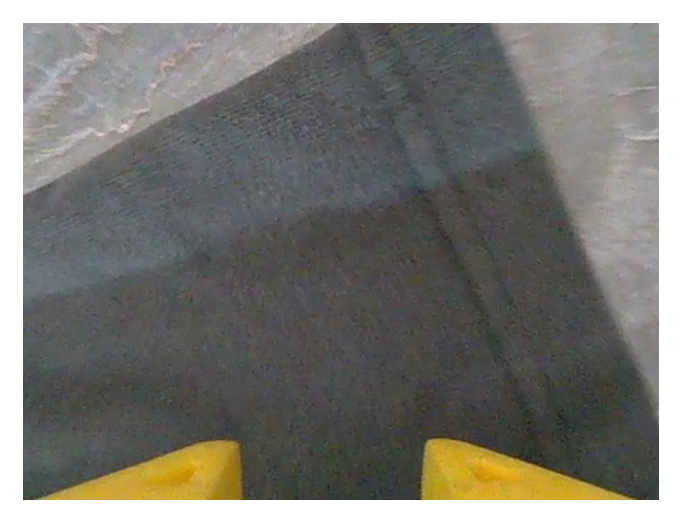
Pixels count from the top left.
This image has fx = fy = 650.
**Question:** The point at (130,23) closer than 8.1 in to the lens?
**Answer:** Yes

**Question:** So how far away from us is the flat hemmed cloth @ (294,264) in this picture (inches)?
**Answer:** 5 in

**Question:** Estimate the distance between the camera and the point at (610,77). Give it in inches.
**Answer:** 5 in

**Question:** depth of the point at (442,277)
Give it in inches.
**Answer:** 5 in

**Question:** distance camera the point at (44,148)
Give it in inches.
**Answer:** 5 in

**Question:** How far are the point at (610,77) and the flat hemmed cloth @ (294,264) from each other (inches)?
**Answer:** 3 in

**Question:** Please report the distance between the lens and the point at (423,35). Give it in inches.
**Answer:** 5 in

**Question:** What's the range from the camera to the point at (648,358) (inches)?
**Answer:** 5 in

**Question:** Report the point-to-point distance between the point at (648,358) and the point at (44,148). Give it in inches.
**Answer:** 5 in

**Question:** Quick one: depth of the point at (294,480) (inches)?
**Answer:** 6 in

